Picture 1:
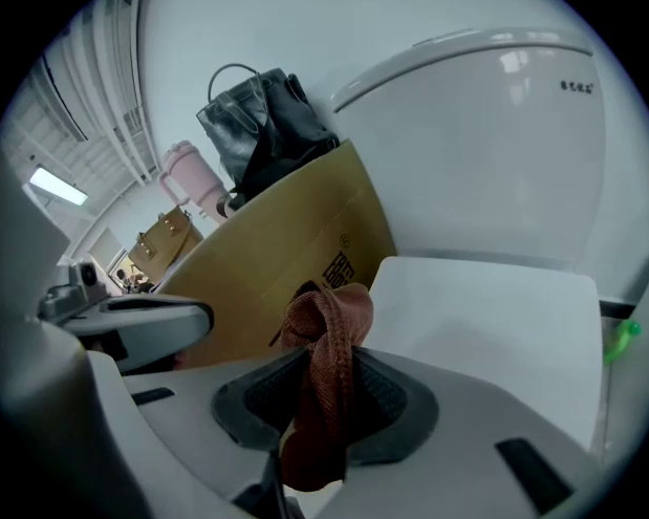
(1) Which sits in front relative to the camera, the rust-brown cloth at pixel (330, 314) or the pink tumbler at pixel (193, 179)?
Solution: the rust-brown cloth
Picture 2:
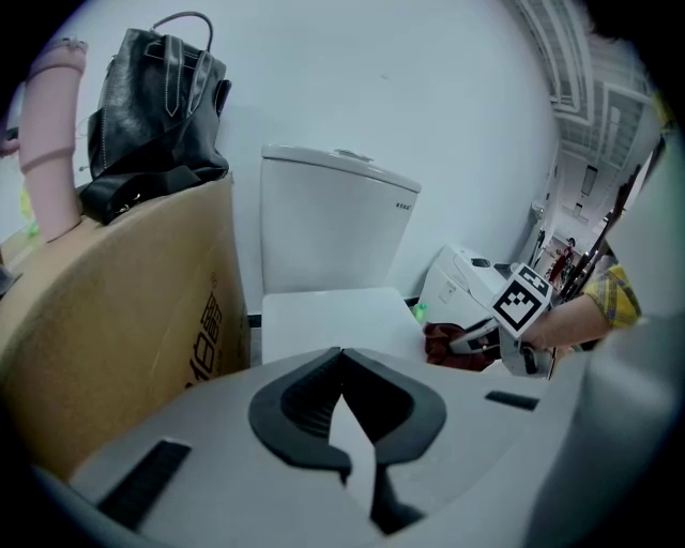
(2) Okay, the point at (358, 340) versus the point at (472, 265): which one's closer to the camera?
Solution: the point at (358, 340)
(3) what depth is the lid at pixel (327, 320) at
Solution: roughly 12.4 inches
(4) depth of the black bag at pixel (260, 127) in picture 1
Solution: roughly 10.1 inches
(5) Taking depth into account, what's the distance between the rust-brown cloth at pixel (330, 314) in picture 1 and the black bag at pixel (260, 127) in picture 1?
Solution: roughly 14.4 inches
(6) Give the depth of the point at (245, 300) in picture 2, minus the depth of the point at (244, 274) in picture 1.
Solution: 14.4 inches
